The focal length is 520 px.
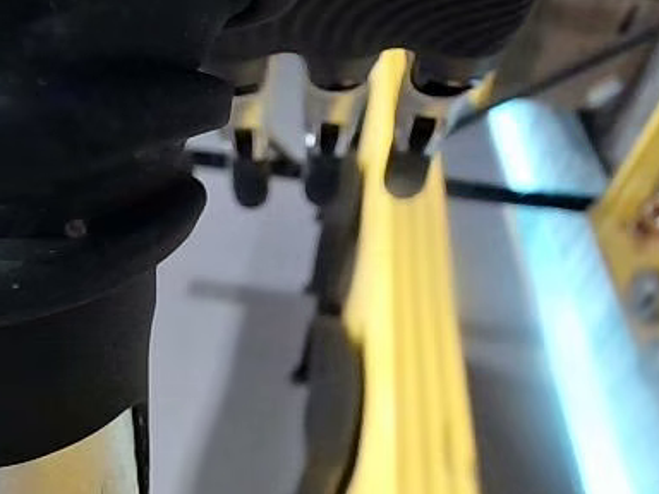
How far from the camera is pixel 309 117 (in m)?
0.160

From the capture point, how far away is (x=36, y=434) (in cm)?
6.8

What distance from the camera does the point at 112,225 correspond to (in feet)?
0.203

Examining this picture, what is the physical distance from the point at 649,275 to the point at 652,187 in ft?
0.456

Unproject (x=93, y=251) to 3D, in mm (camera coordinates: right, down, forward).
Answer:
(-28, 0, 59)

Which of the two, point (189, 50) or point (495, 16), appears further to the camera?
point (495, 16)

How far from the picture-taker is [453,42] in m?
0.099

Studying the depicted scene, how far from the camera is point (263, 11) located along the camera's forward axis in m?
0.070

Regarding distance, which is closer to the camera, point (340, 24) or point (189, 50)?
point (189, 50)

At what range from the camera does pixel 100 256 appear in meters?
0.060

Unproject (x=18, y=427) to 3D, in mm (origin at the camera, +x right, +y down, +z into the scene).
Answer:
(-43, 25, 66)

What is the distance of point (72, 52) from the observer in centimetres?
5.1

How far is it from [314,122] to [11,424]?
0.121m

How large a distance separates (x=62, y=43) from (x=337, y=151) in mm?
134

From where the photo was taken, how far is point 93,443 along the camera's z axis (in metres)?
0.074

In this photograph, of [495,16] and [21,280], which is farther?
[495,16]

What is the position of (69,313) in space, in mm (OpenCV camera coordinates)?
(-33, 9, 63)

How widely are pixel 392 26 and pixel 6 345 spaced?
78mm

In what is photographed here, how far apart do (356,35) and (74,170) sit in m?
0.059

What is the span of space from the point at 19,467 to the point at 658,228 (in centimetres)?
89.4

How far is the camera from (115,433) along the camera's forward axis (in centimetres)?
7.6
